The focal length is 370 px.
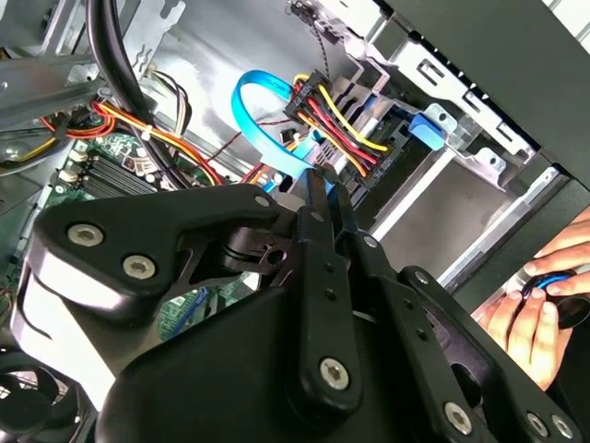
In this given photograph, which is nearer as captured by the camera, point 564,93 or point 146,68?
point 564,93

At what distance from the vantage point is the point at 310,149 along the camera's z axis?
24.5 centimetres

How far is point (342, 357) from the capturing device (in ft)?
0.222

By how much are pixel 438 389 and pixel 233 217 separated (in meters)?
0.064

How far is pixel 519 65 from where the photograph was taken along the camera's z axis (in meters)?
0.142

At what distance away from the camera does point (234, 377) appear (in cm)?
6.3

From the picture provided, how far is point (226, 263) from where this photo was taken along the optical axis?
10.9cm

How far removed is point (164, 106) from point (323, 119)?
18.7 cm

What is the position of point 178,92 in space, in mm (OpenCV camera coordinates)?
(-80, -87, 250)

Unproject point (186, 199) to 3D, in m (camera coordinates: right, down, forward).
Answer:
(-0.028, -0.005, 0.096)

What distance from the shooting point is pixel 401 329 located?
0.083 meters

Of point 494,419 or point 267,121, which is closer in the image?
point 494,419

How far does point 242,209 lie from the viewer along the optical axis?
0.104 metres

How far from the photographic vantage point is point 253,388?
6.3cm

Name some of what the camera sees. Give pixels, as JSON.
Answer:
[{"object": "blue ribbon cable", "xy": [243, 115]}]

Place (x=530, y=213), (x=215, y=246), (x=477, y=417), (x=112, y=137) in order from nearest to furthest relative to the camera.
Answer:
(x=477, y=417) < (x=215, y=246) < (x=530, y=213) < (x=112, y=137)

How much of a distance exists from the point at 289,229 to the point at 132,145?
232mm

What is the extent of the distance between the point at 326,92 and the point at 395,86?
50mm
